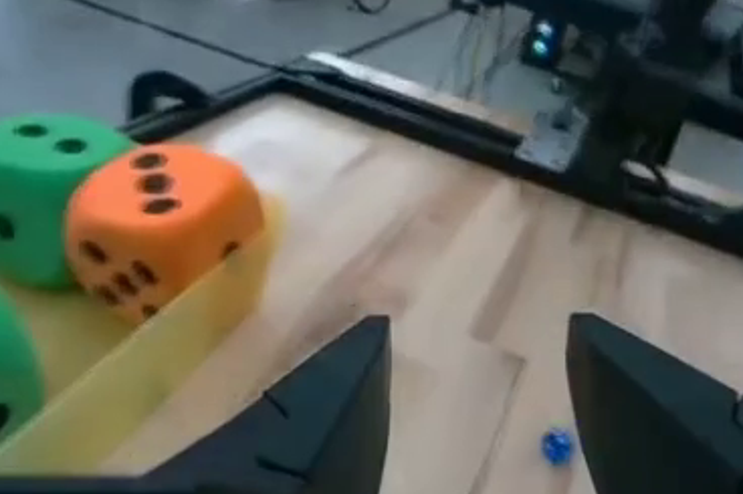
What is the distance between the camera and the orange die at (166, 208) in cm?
34.1 cm.

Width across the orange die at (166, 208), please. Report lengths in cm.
10.4 cm.

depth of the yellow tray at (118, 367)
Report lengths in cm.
28.1 cm.

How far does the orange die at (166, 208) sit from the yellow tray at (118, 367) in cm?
9.2 cm.

